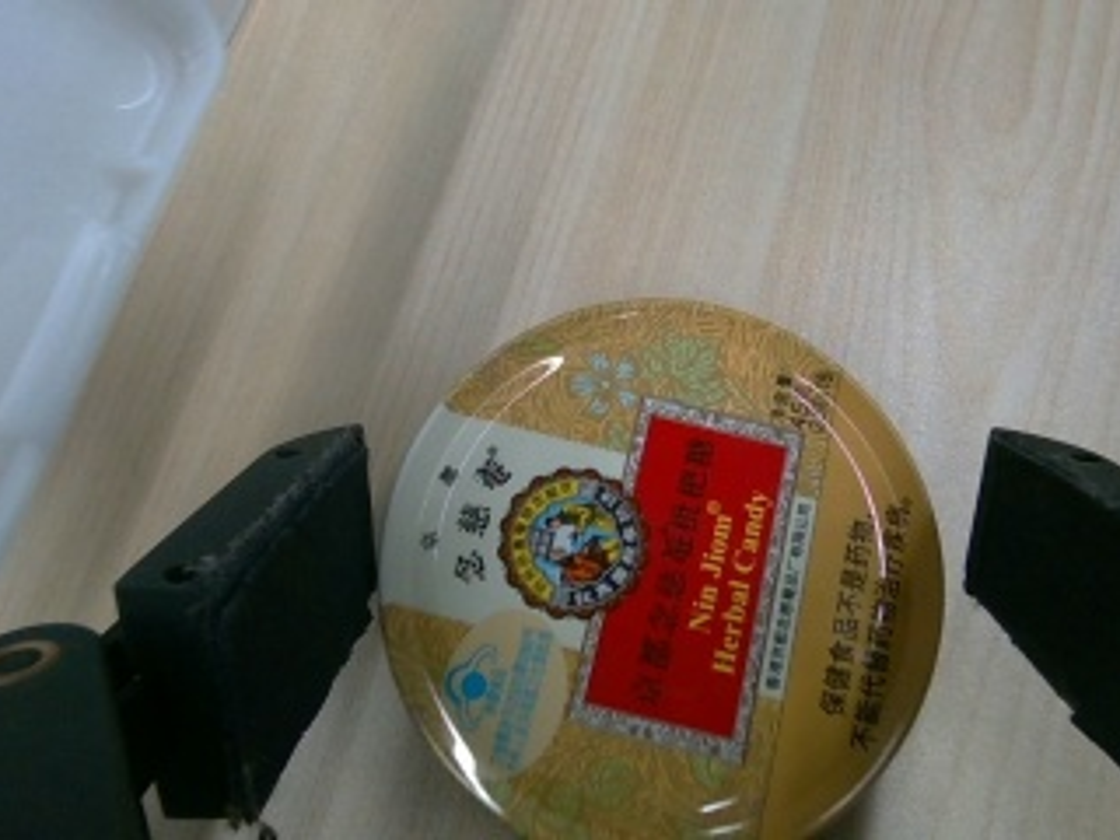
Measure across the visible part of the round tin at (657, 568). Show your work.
Physical span ≈ 6.9 cm
Opposite edges: (383, 568), (939, 568)
Apparent span = 939 - 383 = 556 px
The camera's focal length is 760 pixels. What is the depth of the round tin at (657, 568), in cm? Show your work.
Depth = focal length * physical span / apparent span = 760 * 6.9 / 556 = 9.4 cm
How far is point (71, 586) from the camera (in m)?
0.114
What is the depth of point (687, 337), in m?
0.100
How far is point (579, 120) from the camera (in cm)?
13.5
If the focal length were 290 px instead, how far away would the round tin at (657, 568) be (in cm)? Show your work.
Depth = focal length * physical span / apparent span = 290 * 6.9 / 556 = 3.6 cm
